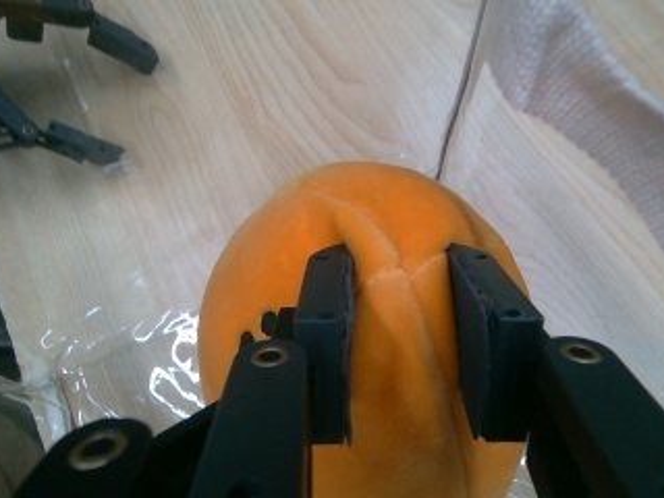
Prompt: Which would the camera see as farther away: point <486, 339> or point <357, 117>?
Response: Point <357, 117>.

Prompt: For point <86, 279> and point <364, 403>, whose distance to the camera is larger?
Response: Point <86, 279>.

Prompt: Looking at this photo, is point <532, 144> or point <370, 260> farther from where the picture was taken?
Response: Point <532, 144>.

